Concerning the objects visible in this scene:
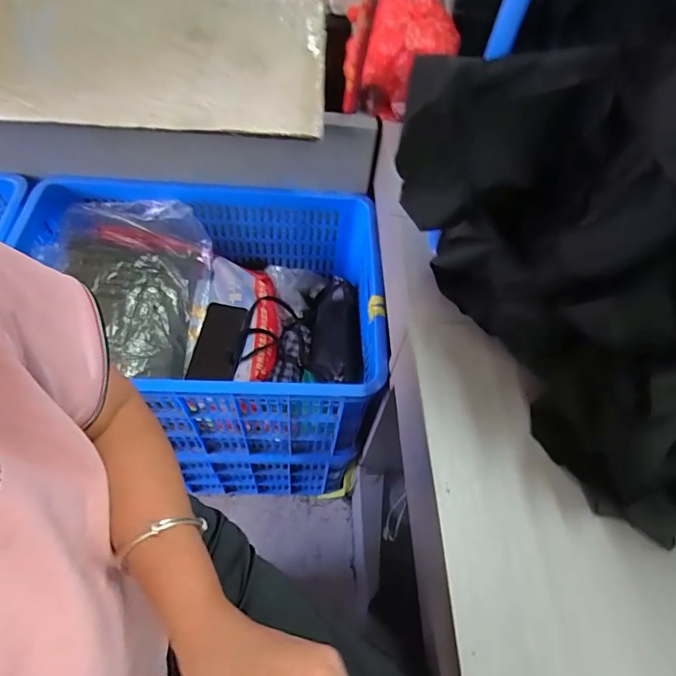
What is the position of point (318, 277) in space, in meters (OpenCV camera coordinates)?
(-0.042, -0.131, 1.005)

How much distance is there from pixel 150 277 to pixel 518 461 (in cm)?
67.3

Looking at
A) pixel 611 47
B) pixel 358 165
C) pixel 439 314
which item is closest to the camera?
pixel 611 47

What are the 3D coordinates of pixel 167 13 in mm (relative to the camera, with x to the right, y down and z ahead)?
(-319, -607, 863)

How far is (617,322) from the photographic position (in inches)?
14.27

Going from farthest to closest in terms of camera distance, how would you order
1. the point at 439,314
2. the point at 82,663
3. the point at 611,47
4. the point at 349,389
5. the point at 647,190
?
1. the point at 349,389
2. the point at 439,314
3. the point at 611,47
4. the point at 647,190
5. the point at 82,663

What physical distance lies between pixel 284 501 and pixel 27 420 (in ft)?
3.08

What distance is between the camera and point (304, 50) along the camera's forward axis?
2.685ft

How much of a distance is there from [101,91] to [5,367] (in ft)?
2.12

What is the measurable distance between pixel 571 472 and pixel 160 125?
71.6cm

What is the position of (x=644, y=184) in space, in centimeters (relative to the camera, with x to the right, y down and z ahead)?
(21.7, -10.9, 32.7)

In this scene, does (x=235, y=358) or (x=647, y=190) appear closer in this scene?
(x=647, y=190)

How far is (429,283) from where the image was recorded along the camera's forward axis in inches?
22.66

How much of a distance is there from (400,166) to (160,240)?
1.985 feet

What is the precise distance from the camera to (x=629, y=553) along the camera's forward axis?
1.427 feet

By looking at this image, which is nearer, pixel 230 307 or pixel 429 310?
pixel 429 310

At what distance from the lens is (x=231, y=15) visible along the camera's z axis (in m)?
0.88

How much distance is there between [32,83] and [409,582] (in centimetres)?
104.2

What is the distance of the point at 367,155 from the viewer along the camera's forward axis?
779 millimetres

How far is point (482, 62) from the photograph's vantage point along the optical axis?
37.2 centimetres

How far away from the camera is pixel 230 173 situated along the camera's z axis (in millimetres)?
827

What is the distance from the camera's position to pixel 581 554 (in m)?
0.44
